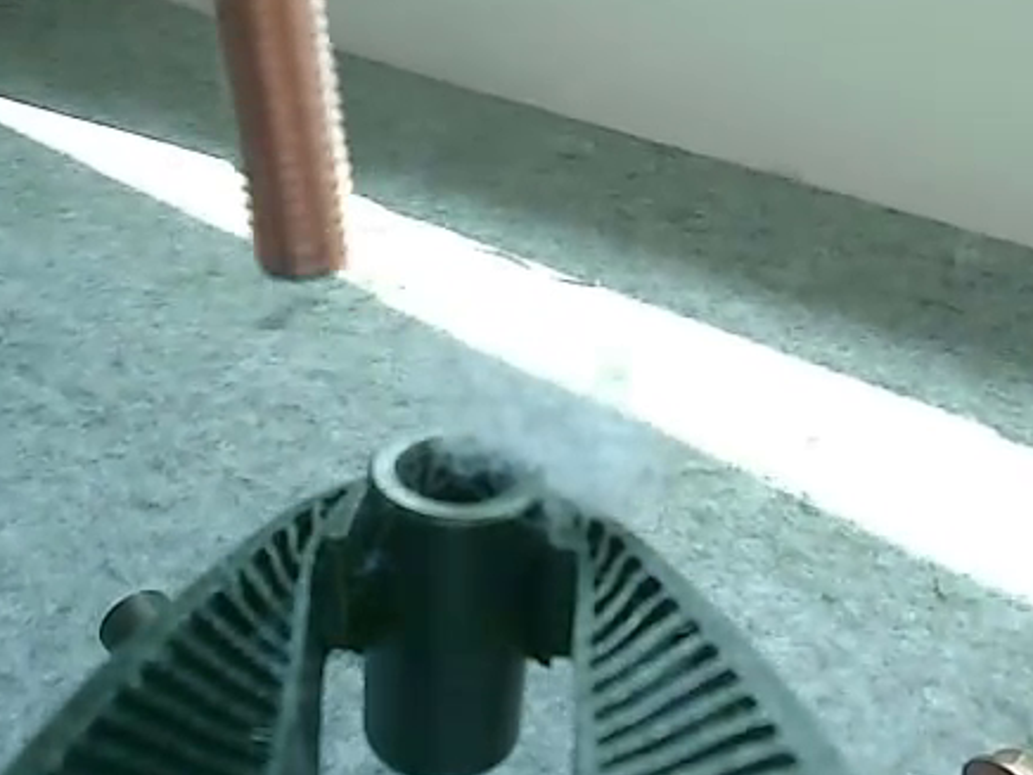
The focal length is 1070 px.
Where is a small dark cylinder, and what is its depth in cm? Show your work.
Pixel: (451, 503)
Opposite edges: (388, 607), (518, 615)
Span in pixels = sqrt((518 - 388)**2 + (615 - 607)**2) = 130 px
True span ~ 1.4 cm
Depth = focal length * true span / span in pixels = 1070 * 1.4 / 130 = 11.5 cm
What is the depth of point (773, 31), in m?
0.468
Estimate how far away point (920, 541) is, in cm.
30.0
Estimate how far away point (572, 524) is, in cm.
11.6
